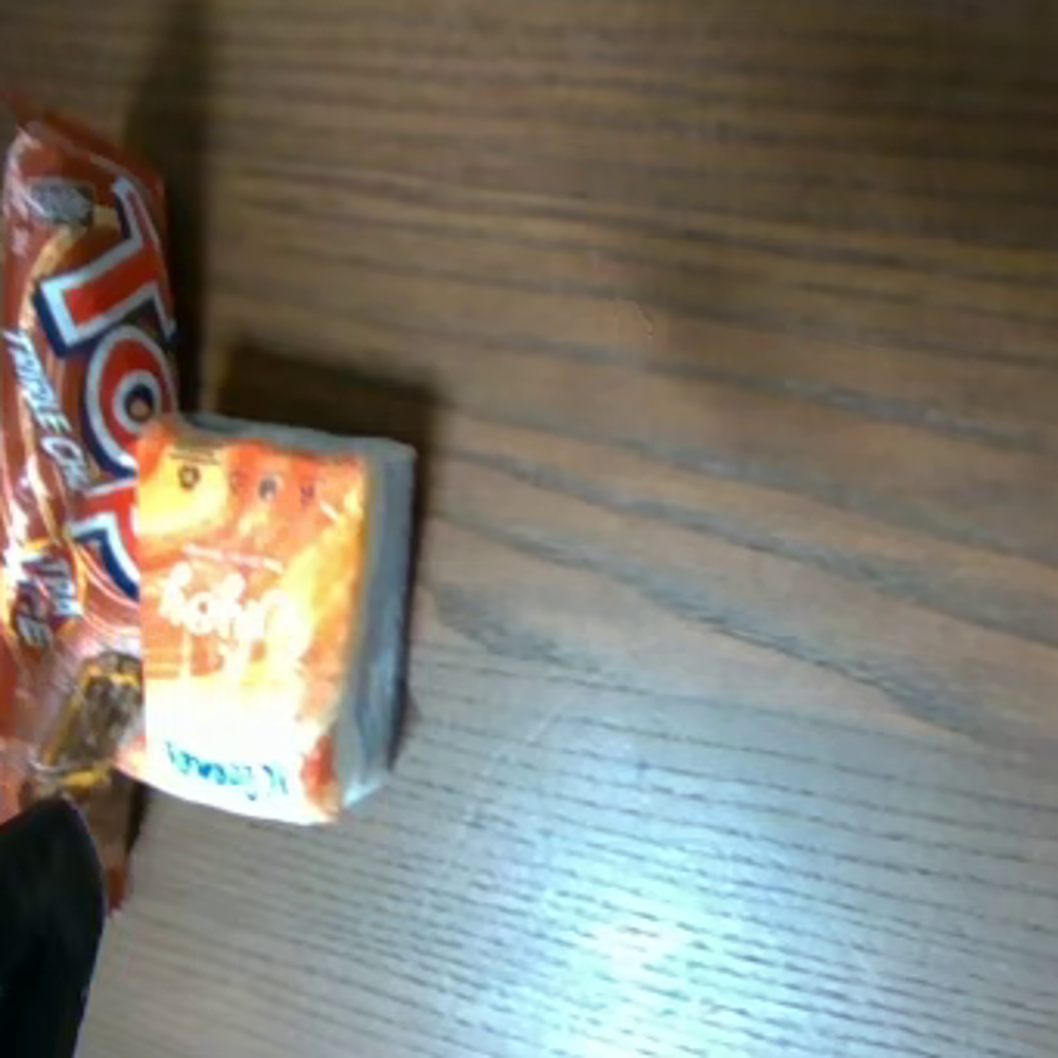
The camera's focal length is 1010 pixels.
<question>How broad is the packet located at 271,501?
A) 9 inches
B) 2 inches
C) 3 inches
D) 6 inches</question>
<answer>B</answer>
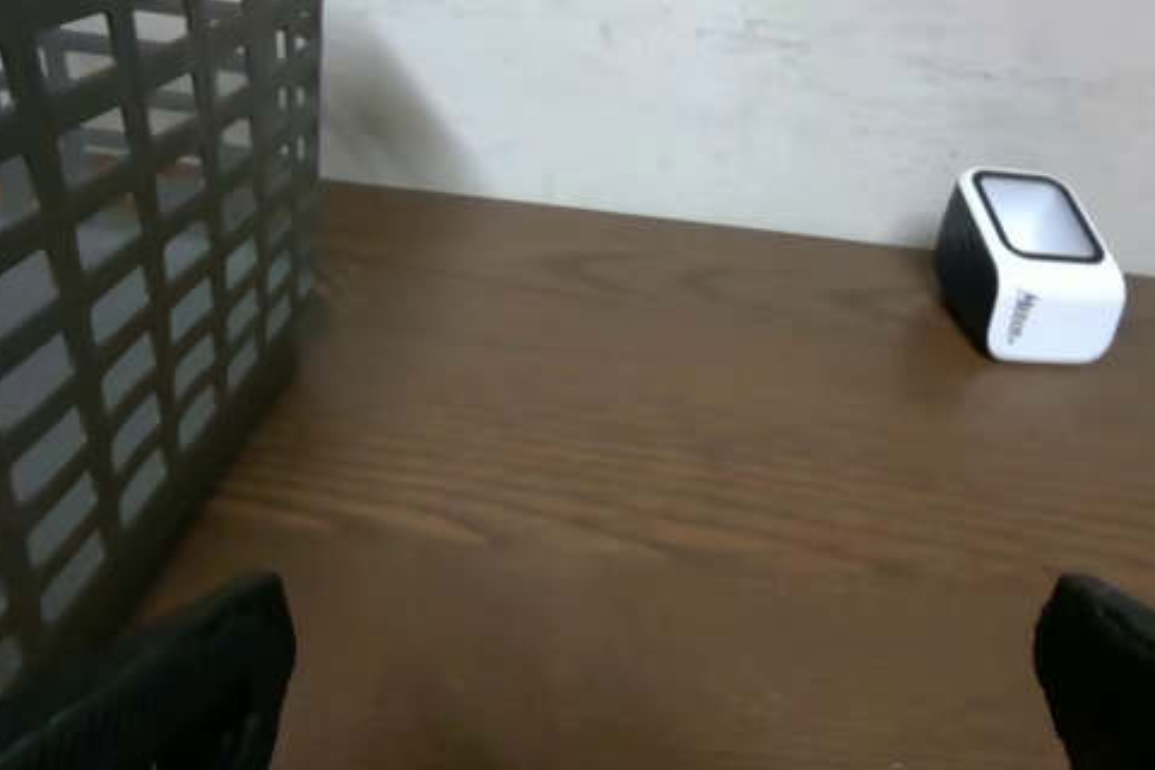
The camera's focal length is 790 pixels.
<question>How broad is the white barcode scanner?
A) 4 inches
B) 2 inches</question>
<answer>A</answer>
